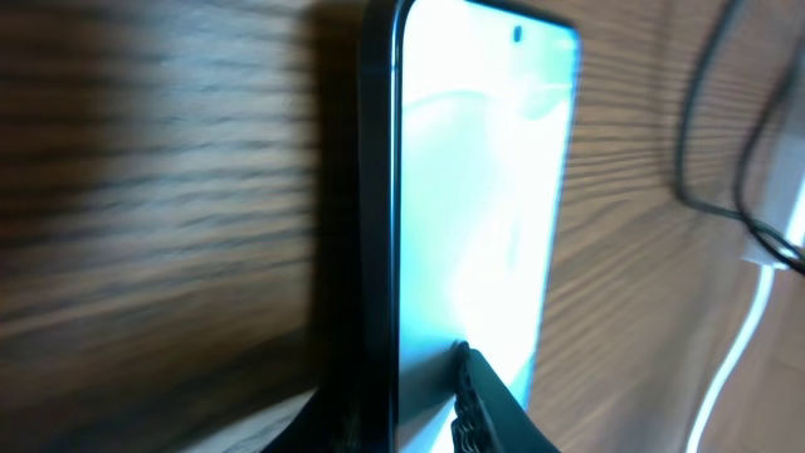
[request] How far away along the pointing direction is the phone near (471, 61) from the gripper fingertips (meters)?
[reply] About 0.013 meters.
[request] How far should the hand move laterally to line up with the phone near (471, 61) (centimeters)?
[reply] 1.4 centimeters to the right.
